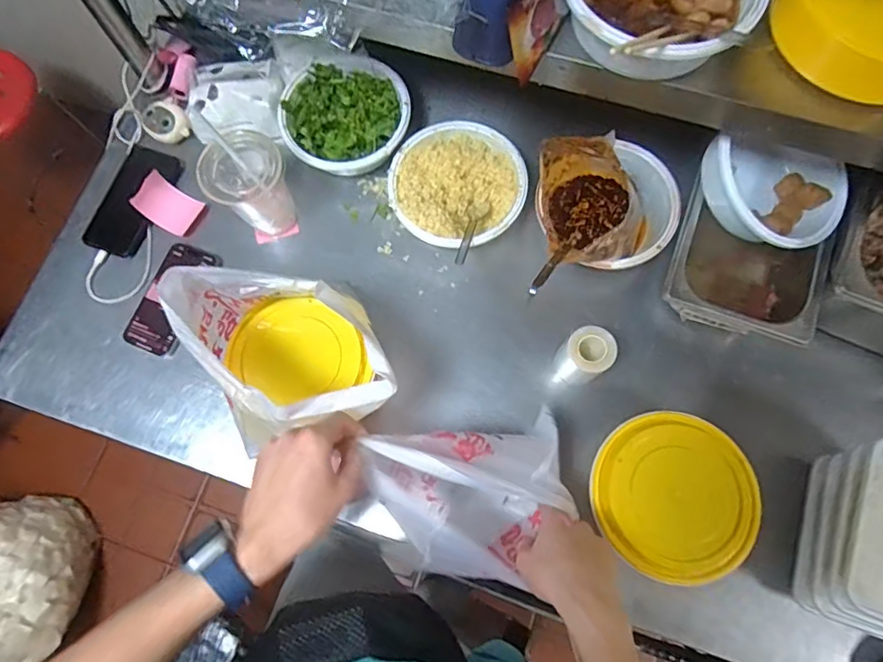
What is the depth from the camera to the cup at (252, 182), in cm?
66.8
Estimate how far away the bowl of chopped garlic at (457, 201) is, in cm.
68.9
